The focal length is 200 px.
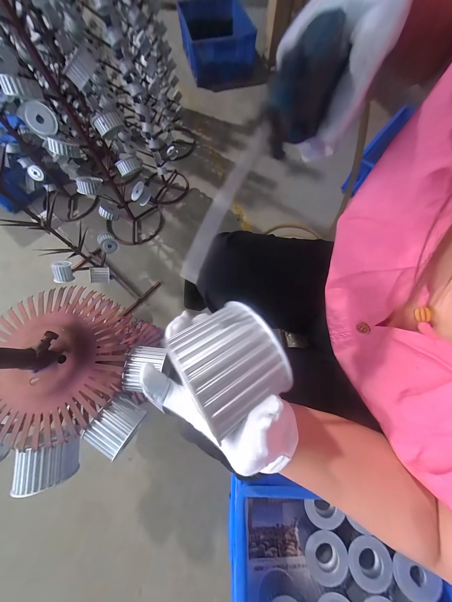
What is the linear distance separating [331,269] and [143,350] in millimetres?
309

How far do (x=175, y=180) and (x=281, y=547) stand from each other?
1155 millimetres

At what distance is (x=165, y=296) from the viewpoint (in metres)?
0.722

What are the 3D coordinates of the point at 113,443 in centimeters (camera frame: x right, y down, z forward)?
(-15.9, 20.2, 28.5)

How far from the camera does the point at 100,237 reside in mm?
615

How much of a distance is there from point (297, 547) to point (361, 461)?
1.391ft

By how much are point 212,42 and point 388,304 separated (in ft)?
4.072

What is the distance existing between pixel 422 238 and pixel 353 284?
0.065m

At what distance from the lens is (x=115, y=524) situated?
56.4 centimetres

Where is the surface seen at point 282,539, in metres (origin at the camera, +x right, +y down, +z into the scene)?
(0.118, 0.499, 0.420)

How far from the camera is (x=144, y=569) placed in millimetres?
521

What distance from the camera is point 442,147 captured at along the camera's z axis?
13.7 centimetres

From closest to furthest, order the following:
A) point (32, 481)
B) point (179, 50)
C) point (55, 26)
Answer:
point (32, 481) < point (55, 26) < point (179, 50)

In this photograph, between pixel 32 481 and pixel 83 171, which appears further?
pixel 83 171

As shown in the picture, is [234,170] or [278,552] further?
[234,170]

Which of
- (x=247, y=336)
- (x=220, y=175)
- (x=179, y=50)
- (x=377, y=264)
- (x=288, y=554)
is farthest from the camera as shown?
(x=179, y=50)

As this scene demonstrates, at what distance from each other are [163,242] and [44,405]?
628 mm

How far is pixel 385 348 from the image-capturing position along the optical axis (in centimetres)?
19.7

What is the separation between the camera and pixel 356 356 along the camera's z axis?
0.223 metres

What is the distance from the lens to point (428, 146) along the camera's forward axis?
0.140m

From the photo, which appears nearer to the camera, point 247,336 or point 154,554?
point 247,336

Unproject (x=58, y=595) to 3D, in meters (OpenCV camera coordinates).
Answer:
(-0.396, 0.698, 0.477)

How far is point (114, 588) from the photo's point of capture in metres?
0.493
